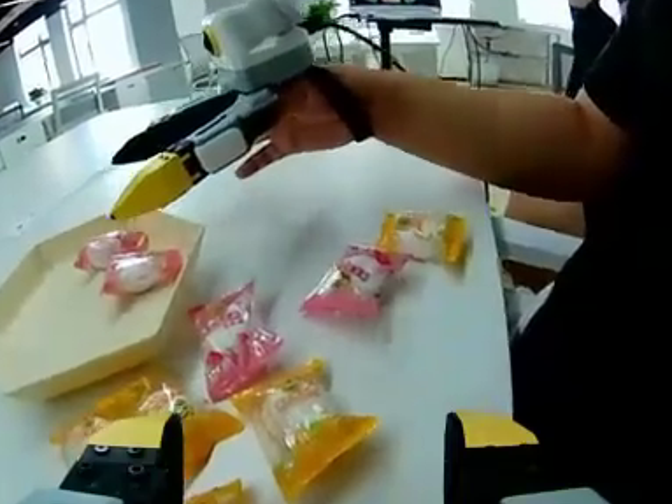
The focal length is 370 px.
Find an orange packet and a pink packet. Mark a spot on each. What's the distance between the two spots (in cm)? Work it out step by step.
Orange packet: at (432, 237), depth ≈ 24.9 cm
Pink packet: at (355, 287), depth ≈ 21.7 cm
Gap across the image ≈ 6.5 cm
Depth gap = 24.9 - 21.7 = 3.2 cm
Distance = √(gap across the image² + depth gap²) = √(6.5² + 3.2²) = 7.2 cm
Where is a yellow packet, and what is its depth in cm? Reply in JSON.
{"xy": [304, 432], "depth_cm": 14.1}
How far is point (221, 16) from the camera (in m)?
0.219
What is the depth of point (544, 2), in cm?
296.1
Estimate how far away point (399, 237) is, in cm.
25.8
